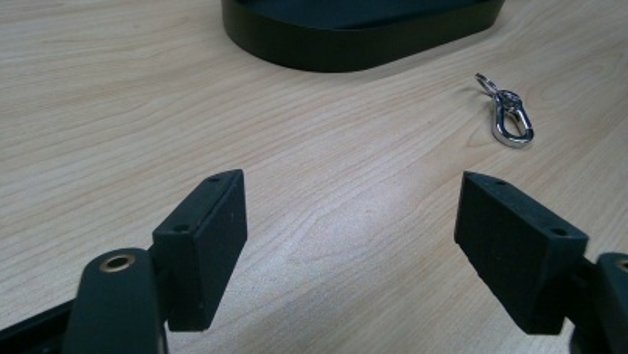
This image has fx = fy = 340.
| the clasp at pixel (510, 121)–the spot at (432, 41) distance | 9.8cm |
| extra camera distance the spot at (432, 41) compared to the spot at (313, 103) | 6.1cm |
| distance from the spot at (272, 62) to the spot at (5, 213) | 16.6cm |
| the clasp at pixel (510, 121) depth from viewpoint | 21.7cm |
